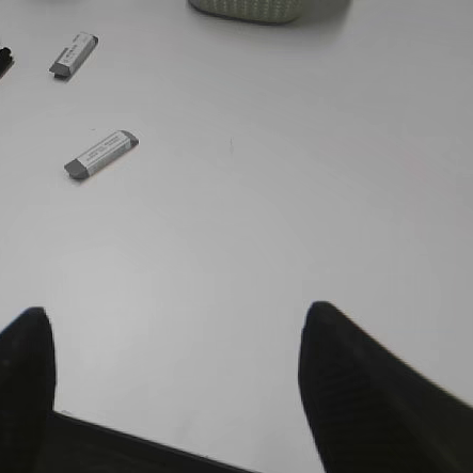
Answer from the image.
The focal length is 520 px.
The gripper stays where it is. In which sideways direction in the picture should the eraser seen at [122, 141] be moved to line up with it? right
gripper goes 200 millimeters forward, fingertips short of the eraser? yes
